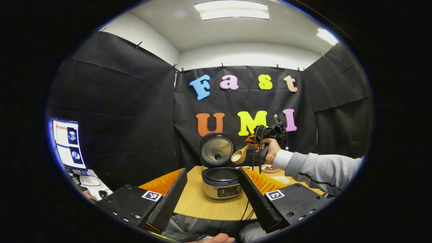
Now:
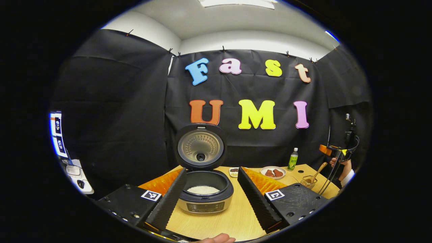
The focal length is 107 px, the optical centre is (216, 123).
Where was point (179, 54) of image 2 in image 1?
[182, 70]
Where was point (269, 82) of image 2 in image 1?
[261, 95]
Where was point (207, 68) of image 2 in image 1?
[209, 84]
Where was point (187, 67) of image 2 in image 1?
[191, 83]
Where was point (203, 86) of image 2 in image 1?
[206, 101]
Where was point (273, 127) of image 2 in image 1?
hidden
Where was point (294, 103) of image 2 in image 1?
[283, 111]
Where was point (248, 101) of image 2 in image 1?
[245, 113]
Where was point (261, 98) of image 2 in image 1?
[256, 109]
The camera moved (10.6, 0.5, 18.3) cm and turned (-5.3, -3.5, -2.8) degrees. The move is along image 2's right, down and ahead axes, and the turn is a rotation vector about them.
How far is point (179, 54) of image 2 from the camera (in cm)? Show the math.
Match in image 1: (182, 70)
Lens distortion: too large to triangulate
Depth ≈ 100.7 cm
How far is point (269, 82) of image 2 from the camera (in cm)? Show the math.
Match in image 1: (261, 95)
Lens distortion: too large to triangulate
Depth ≈ 86.5 cm
